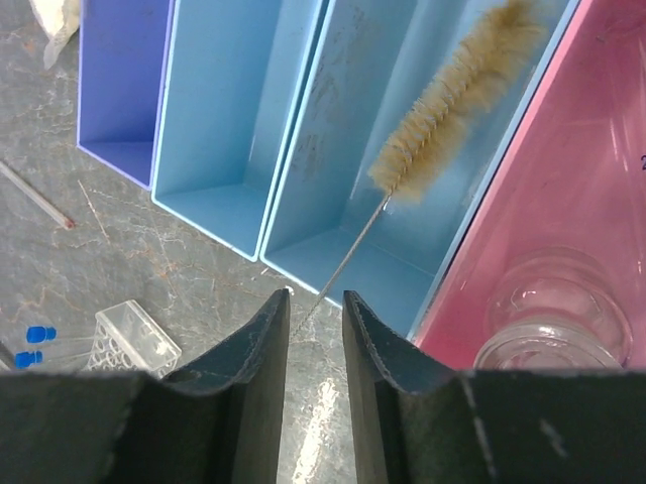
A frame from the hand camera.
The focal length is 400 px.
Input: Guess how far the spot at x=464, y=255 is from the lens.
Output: 12.9 centimeters
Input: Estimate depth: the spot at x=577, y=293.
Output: 17.0 centimeters
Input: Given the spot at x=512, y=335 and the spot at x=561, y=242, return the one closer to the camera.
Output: the spot at x=512, y=335
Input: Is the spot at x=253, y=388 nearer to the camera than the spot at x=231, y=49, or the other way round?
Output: the spot at x=253, y=388
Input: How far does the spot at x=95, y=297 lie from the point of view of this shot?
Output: 40.9 centimeters
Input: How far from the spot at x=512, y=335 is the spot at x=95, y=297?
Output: 41.6 centimeters
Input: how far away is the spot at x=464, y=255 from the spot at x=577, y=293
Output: 7.8 centimeters
